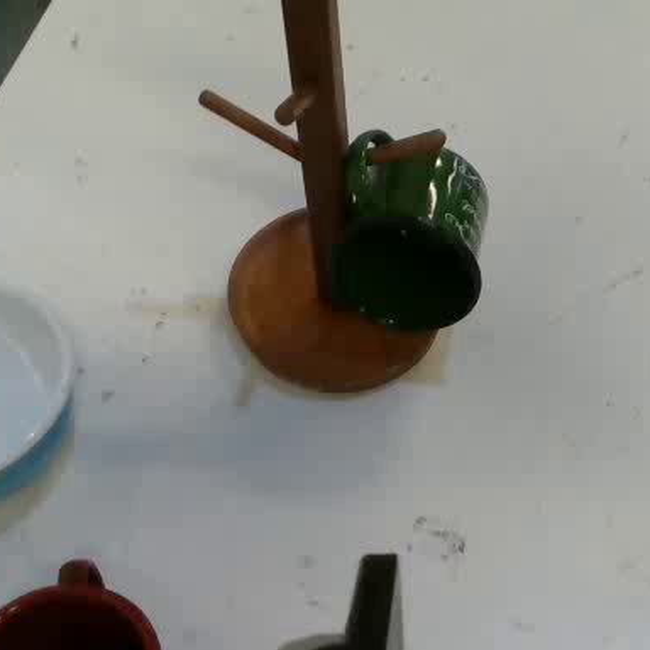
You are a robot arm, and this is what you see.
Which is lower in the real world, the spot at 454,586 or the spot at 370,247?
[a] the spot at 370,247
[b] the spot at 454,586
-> [b]
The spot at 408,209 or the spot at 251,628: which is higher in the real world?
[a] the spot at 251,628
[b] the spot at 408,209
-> [b]
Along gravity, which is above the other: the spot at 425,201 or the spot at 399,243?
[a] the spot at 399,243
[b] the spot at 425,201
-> [b]
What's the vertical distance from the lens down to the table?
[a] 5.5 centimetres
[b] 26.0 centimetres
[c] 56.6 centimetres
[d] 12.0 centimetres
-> [c]
